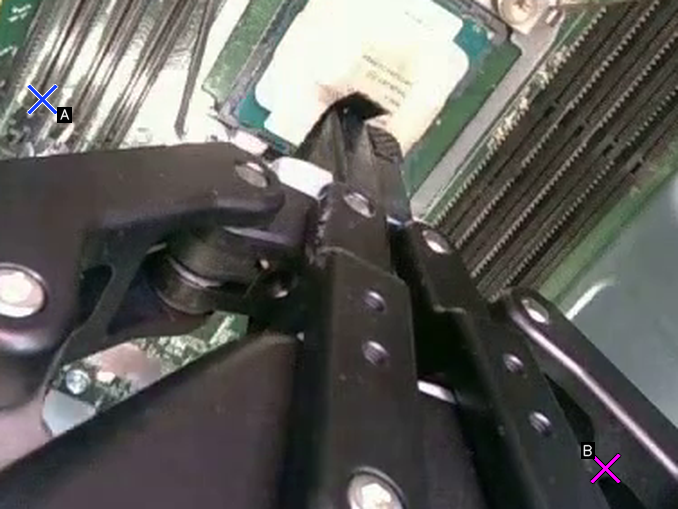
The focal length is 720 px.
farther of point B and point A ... point A
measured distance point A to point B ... 155 millimeters
